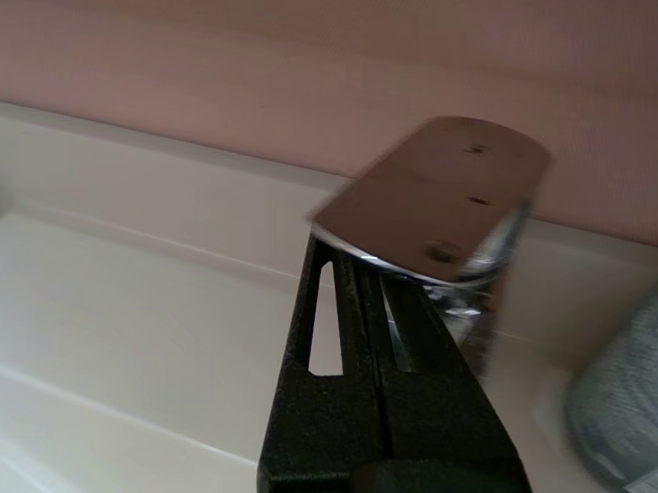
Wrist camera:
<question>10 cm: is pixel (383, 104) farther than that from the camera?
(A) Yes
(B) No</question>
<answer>A</answer>
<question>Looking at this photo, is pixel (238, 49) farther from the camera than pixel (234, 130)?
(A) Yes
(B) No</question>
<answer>B</answer>
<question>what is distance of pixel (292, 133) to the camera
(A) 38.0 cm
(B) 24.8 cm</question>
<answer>B</answer>
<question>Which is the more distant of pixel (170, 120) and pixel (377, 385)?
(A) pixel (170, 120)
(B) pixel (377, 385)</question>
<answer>A</answer>
